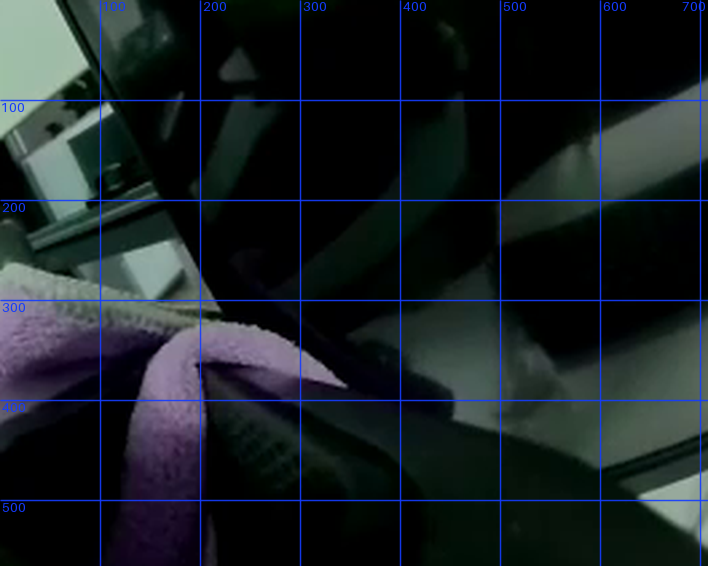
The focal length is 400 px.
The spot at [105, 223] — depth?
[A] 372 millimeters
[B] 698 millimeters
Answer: [B]
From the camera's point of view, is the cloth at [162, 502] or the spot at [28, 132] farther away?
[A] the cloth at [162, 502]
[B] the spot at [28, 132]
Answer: [B]
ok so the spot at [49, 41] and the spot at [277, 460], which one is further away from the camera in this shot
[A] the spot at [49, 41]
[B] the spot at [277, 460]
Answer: [A]
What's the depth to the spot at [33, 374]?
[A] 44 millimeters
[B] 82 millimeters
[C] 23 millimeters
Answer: [B]
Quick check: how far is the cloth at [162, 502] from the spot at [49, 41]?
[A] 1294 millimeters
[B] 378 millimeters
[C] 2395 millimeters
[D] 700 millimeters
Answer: [D]
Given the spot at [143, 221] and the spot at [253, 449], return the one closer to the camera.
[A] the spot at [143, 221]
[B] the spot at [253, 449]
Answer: [B]
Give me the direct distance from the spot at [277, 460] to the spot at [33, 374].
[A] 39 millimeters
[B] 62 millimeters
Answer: [B]
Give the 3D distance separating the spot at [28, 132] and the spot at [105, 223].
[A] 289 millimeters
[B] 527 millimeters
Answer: [B]
